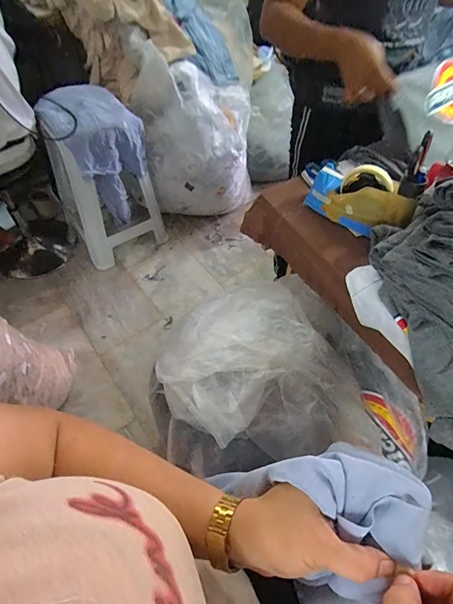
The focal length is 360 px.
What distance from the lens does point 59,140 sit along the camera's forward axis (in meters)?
1.26

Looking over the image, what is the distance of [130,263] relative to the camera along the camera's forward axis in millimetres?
1727

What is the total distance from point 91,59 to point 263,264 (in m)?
1.23

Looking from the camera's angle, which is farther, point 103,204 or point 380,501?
point 103,204

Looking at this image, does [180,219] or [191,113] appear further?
[180,219]

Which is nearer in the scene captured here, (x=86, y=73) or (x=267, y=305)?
(x=267, y=305)

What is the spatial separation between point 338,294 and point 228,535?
49.4cm

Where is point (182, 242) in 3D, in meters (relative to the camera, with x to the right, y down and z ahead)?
(-0.221, -0.295, 1.793)

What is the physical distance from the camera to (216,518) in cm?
26.0

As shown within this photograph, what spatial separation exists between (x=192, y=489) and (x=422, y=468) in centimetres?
54.3

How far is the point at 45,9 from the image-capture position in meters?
1.55

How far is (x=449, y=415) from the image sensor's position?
1.486 ft

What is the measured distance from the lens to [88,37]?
4.975ft

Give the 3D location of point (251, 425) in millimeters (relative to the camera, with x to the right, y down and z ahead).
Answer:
(42, 205, 597)

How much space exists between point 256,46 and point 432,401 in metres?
2.41

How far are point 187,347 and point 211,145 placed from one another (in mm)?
1244

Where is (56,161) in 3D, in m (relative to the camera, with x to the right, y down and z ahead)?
(-0.739, -0.611, 1.566)

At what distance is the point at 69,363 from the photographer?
1.40 m

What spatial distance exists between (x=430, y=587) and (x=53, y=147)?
5.426 feet

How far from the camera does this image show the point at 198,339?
0.69 metres

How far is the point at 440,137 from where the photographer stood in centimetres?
81.2

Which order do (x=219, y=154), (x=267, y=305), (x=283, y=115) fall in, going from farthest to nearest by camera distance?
(x=283, y=115) → (x=219, y=154) → (x=267, y=305)

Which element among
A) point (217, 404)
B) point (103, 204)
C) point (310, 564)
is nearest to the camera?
point (310, 564)
